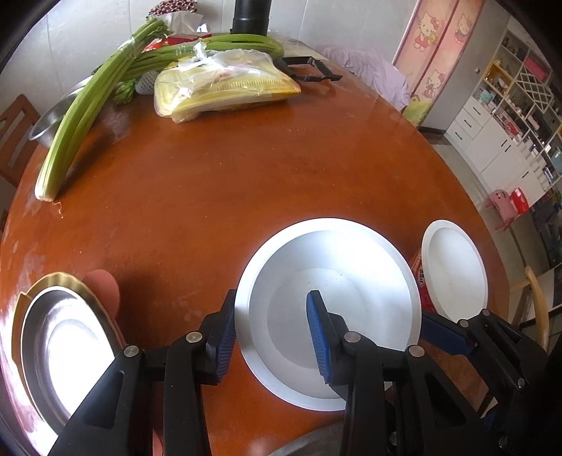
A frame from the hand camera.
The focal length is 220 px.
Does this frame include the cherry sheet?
no
Where in the image can you see a larger white bowl?
x=337, y=290
How far does the surface at x=338, y=355 lie from the point of view of this shot in cm? A rough figure will do. Just the number.
7
